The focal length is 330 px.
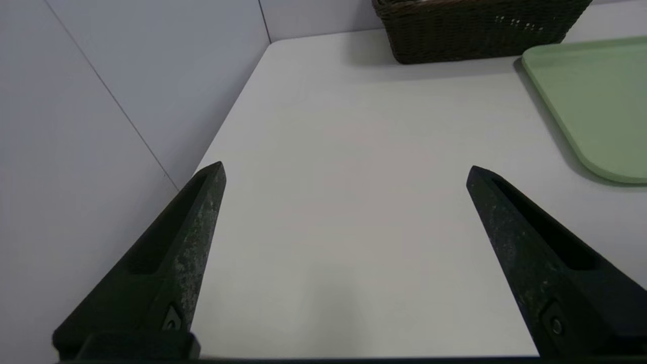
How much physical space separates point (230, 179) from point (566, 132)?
0.369m

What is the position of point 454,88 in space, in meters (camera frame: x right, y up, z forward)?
(0.179, 0.130, 0.440)

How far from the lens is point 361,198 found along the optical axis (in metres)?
0.331

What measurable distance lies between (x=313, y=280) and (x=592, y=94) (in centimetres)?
38.3

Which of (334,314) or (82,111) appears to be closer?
(334,314)

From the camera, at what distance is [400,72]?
0.496 metres

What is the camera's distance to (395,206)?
1.040ft

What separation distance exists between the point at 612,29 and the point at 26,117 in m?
0.715

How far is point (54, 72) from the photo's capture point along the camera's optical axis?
0.273m

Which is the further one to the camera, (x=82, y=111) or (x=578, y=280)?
(x=82, y=111)

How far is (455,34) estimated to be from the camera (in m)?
0.453

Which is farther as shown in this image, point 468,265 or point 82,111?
point 82,111

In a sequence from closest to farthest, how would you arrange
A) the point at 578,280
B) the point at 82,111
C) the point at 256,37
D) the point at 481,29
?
the point at 578,280 → the point at 82,111 → the point at 481,29 → the point at 256,37

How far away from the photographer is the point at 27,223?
0.836ft

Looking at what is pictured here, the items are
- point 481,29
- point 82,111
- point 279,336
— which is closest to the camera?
point 279,336

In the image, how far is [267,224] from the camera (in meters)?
0.329

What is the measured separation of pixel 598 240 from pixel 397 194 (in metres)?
0.164

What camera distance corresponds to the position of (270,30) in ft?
2.187

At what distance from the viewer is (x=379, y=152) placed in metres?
0.375

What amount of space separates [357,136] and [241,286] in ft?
0.726

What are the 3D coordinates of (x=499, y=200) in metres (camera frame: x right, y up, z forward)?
(0.055, -0.005, 0.100)

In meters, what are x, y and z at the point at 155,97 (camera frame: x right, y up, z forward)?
(-0.199, 0.102, 0.384)

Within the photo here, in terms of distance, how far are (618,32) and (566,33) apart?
61 millimetres
